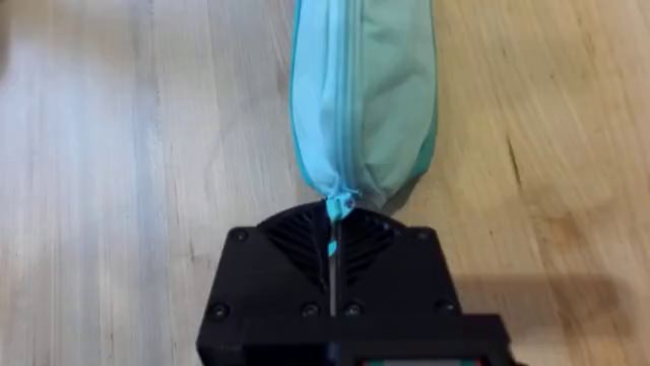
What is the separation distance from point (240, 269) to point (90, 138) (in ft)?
0.73

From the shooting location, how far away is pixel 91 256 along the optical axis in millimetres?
263

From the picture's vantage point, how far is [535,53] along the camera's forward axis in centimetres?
23.1

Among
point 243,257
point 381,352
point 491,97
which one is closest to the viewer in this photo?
point 381,352

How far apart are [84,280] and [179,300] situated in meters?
0.07

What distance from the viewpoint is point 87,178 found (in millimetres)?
275

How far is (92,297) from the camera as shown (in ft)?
0.84

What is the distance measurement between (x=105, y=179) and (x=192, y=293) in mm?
109

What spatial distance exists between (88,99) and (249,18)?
140 mm

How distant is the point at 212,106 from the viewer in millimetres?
267

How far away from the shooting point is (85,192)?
27.3cm

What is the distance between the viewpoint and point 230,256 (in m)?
0.14

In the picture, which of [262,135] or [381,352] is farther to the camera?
[262,135]

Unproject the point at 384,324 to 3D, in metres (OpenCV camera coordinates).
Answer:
(0.015, 0.039, 0.098)

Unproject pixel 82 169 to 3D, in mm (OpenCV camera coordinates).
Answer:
(-185, -6, 277)

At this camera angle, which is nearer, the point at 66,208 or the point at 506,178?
the point at 506,178

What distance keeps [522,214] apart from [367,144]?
10.5 cm

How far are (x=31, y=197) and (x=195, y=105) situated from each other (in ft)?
0.48

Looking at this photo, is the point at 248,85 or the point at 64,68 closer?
the point at 248,85

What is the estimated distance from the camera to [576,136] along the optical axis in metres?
0.22

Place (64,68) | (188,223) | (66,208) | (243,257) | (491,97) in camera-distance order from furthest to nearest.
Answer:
(64,68)
(66,208)
(188,223)
(491,97)
(243,257)

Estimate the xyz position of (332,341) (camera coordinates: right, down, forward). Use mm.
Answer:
(1, 42, 95)

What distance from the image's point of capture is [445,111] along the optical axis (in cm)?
23.5
